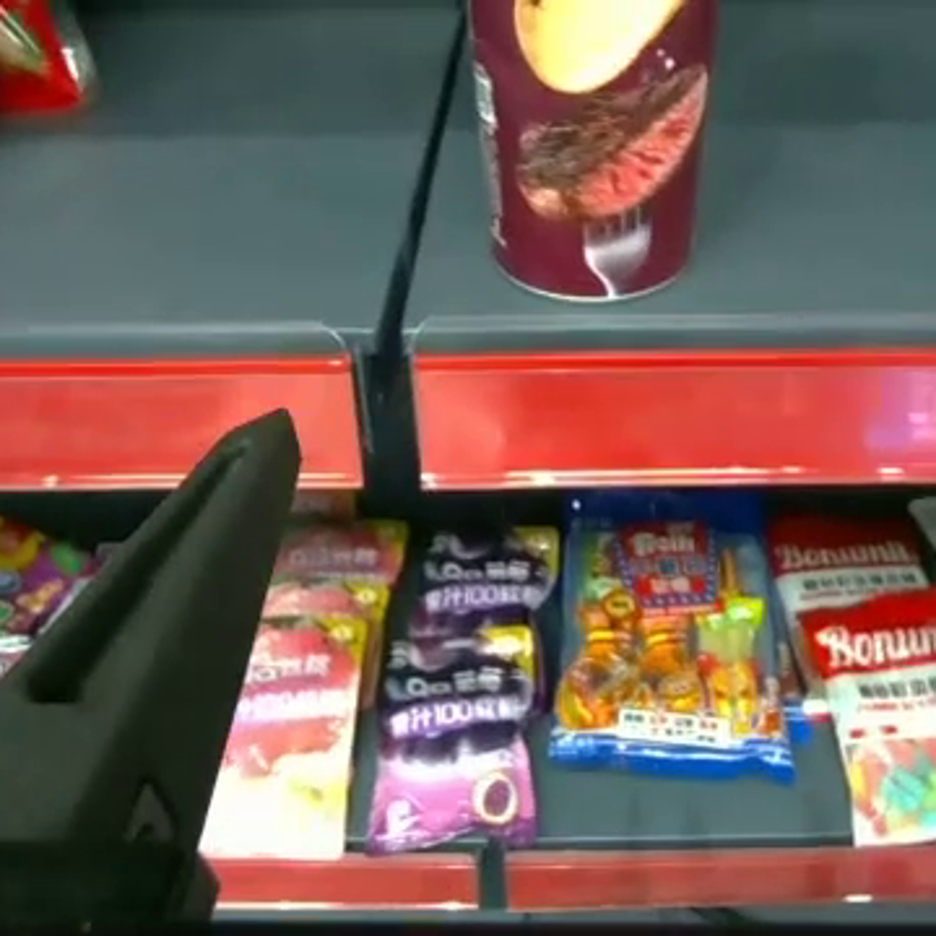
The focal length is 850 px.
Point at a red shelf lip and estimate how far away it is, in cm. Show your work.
Pixel: (830, 414)
Edges: (907, 350), (908, 482)
Apparent span = √((908 - 907)² + (482 - 350)²) = 132 px
Actual span ≈ 4.0 cm
Depth = focal length × actual span / apparent span = 850 × 4.0 / 132 = 25.8 cm
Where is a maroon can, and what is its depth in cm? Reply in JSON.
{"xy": [591, 131], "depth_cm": 22.1}
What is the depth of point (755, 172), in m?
0.31
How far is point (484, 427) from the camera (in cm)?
25.0
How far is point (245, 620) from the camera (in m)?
0.10
